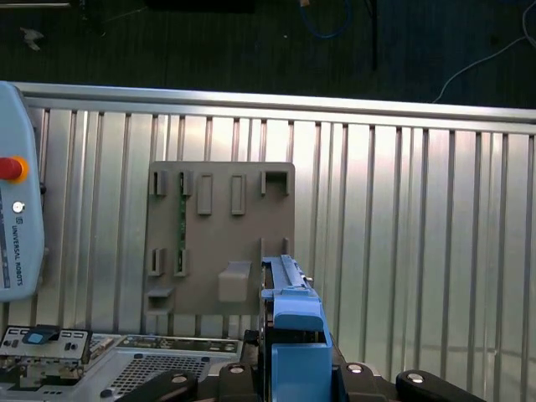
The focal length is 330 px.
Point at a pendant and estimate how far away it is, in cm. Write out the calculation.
Pixel: (12, 227)
Opposite edges: (22, 99), (22, 298)
Span in the image = 298 − 99 = 199 px
Physical span ≈ 26.7 cm
Distance from the camera = focal length × physical span ÷ span in the image = 330 × 26.7 ÷ 199 = 44.3 cm
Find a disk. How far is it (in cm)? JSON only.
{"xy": [289, 293], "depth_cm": 13.0}
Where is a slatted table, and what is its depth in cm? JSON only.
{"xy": [419, 235], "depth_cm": 48.2}
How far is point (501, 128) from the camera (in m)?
0.486
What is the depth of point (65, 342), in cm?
34.2
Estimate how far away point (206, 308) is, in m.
0.465
